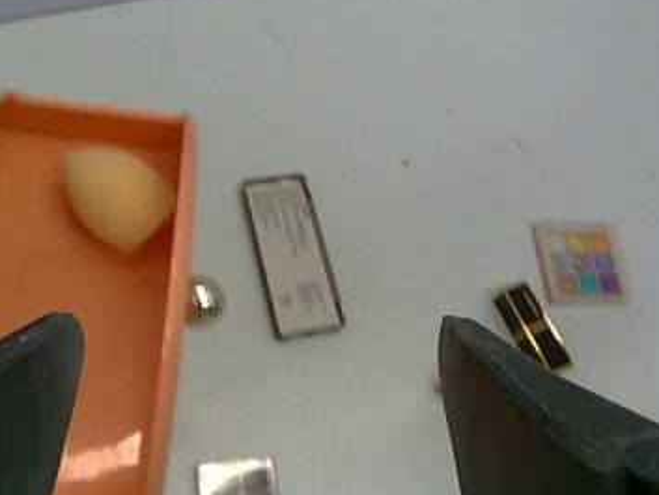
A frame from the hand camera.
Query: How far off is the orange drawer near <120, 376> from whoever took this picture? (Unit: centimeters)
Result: Approx. 31.0 cm
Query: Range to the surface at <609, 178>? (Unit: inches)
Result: Approx. 26.1 in
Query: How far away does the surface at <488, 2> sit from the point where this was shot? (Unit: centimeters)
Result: Approx. 72.2 cm
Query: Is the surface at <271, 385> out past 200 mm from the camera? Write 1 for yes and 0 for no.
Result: 1
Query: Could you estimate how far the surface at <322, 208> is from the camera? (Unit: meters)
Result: Approx. 0.583 m
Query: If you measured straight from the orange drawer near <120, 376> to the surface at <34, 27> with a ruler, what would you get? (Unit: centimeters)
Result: Approx. 40.2 cm
